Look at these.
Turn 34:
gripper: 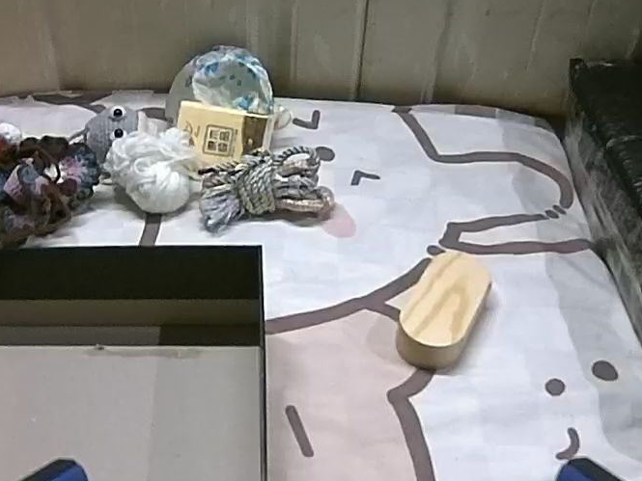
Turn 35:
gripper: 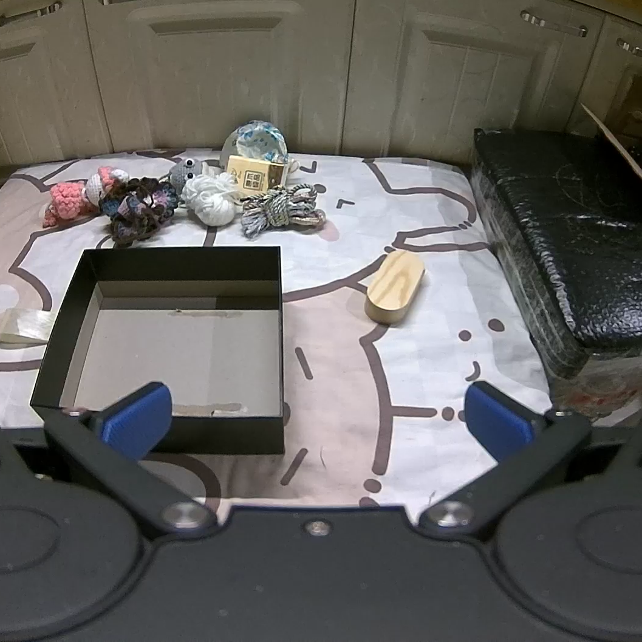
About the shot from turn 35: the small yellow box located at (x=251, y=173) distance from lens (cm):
54.3
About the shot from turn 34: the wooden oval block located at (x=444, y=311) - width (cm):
4.9
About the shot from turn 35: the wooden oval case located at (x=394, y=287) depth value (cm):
45.0
